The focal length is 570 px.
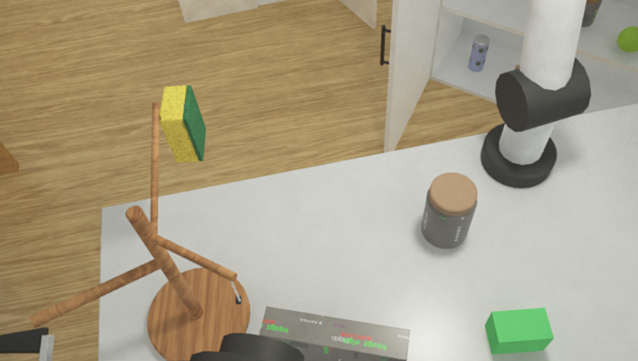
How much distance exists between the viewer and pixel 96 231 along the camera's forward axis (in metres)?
1.762

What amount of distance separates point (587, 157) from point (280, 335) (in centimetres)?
57.9

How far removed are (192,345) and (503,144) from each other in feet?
1.795

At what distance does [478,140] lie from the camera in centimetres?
95.7

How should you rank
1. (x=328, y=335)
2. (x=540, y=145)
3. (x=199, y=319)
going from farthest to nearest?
(x=540, y=145) > (x=199, y=319) > (x=328, y=335)

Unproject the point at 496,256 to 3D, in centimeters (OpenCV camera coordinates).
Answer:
(26.0, 11.1, 83.7)

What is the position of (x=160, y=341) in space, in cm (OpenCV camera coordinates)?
(-21.7, 22.0, 77.9)

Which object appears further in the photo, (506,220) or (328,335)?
(506,220)

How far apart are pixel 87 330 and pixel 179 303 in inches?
36.41

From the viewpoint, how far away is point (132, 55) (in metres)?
2.200

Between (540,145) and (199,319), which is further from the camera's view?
(540,145)

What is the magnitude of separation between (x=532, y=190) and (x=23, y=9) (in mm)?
2295

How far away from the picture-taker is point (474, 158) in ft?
3.075

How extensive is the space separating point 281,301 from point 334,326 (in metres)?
0.134

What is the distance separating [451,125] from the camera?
1.917 metres

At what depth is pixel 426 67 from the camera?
1.911 metres

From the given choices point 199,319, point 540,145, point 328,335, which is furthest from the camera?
point 540,145

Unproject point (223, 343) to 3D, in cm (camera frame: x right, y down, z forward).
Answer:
(-8.0, 13.6, 47.3)

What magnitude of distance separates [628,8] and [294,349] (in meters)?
1.699

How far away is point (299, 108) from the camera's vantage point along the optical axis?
1998 millimetres

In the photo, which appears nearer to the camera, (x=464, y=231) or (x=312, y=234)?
(x=464, y=231)

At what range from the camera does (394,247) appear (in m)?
0.854

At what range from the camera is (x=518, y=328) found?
2.375 ft
